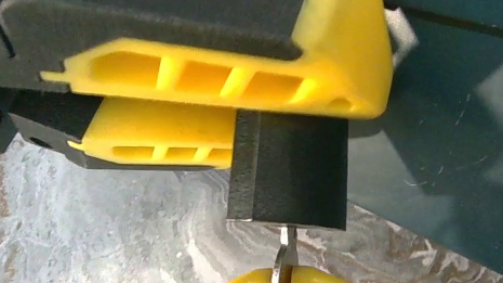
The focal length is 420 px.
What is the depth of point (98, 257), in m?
0.186
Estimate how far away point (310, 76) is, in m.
0.068
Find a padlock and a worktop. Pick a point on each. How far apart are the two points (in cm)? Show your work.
Padlock: at (293, 175), depth ≈ 8.2 cm
Worktop: at (51, 274), depth ≈ 18.4 cm
Difference across the image ≈ 11.6 cm
Depth difference = 18.4 − 8.2 = 10.2 cm
Distance = √(difference across the image² + depth difference²) = √(11.6² + 10.2²) = 15.4 cm
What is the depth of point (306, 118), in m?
0.086
